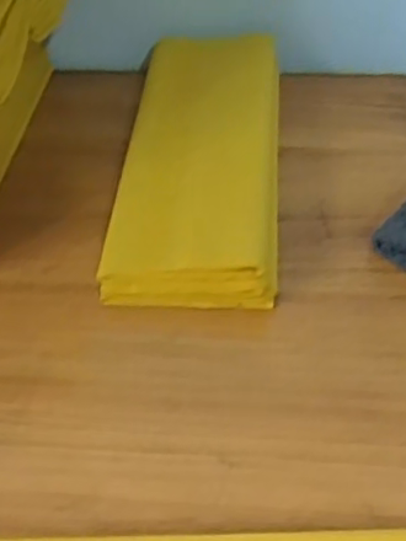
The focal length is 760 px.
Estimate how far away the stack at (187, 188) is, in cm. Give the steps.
Opposite edges: (187, 37), (185, 307)
Real size ~ 22.9 cm
Size in pixels = sqrt((187 - 185)**2 + (307 - 37)**2) = 270 px
Depth = focal length * real size / size in pixels = 760 * 22.9 / 270 = 64.5 cm
